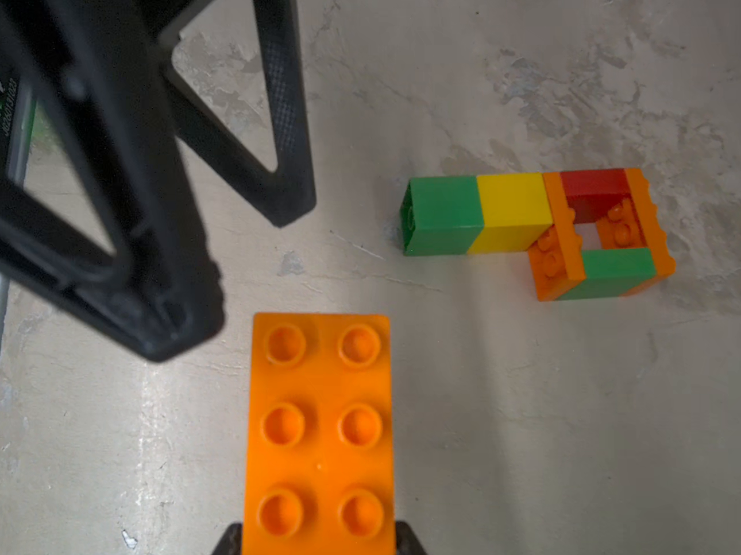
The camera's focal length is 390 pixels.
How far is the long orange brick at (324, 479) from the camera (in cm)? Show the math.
True span ≈ 3.3 cm
Endpoints: (246, 478), (393, 480)
Span in pixels = √((393 − 246)² + (480 − 478)²) = 147 px
Distance from the camera = focal length × true span / span in pixels = 390 × 3.3 / 147 = 8.8 cm
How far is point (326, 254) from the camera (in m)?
0.25
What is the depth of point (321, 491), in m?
0.09
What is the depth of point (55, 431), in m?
0.22
